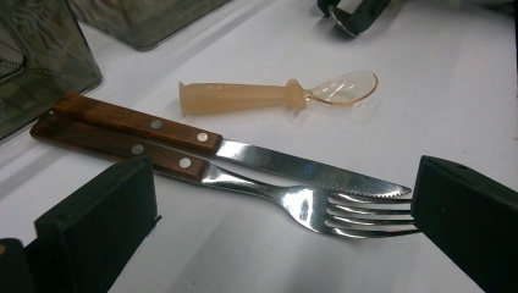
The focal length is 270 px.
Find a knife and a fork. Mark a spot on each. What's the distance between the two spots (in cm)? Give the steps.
Knife: at (105, 115), depth ≈ 14.7 cm
Fork: at (331, 213), depth ≈ 13.1 cm
Gap in the image plane ≈ 13.1 cm
Depth gap = 14.7 − 13.1 = 1.6 cm
Total distance = √(gap in the image plane² + depth gap²) = √(13.1² + 1.6²) = 13.2 cm
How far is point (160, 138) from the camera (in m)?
0.143
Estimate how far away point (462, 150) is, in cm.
16.6
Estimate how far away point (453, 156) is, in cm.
16.2
